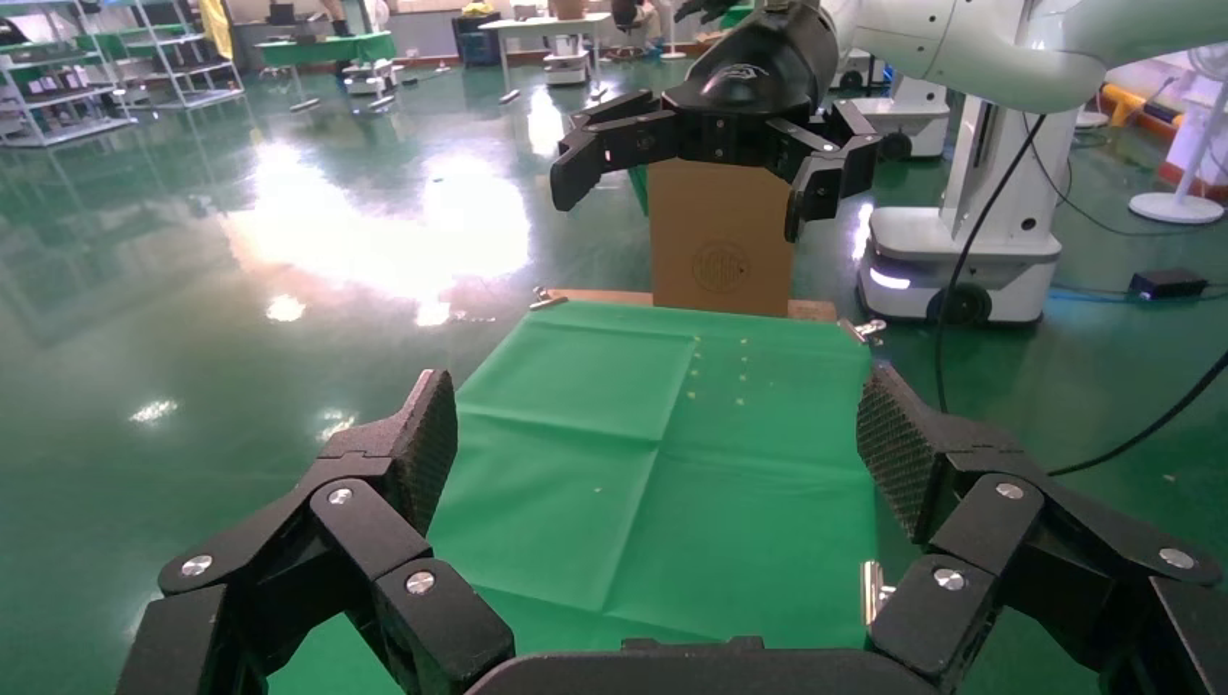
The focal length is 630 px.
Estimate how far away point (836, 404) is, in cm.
82.3
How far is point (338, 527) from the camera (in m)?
0.100
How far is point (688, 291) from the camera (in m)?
1.516
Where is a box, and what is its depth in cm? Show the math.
Pixel: (723, 252)
Edge pixels: (650, 231), (788, 242)
Span in pixels = sqrt((788 - 650)**2 + (242 - 231)**2) = 138 px
True span ~ 30.9 cm
Depth = focal length * true span / span in pixels = 630 * 30.9 / 138 = 141.1 cm
